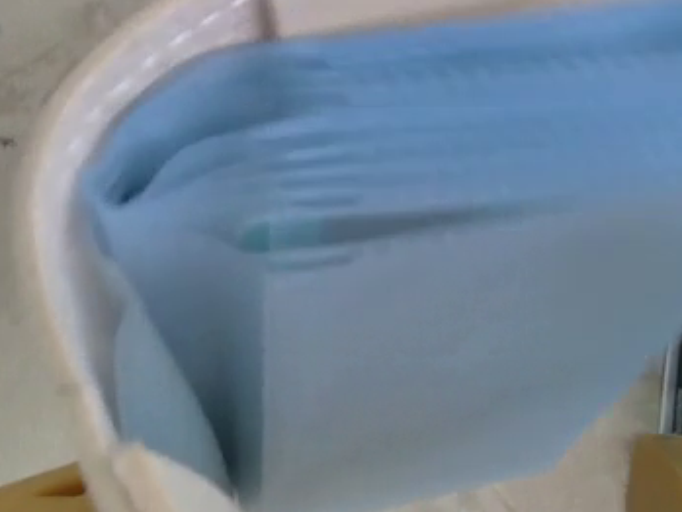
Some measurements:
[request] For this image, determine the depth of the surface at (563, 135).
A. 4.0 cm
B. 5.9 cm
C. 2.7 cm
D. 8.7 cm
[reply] B. 5.9 cm
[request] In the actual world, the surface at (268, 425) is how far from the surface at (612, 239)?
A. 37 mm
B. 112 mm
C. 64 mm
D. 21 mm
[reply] A. 37 mm
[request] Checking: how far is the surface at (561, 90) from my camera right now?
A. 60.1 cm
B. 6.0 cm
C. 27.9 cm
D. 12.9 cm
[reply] B. 6.0 cm
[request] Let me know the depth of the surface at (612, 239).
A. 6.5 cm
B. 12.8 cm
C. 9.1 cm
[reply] A. 6.5 cm
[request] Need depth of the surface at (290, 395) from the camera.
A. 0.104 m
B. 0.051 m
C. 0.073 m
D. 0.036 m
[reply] C. 0.073 m
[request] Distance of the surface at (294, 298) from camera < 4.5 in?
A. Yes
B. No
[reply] A. Yes
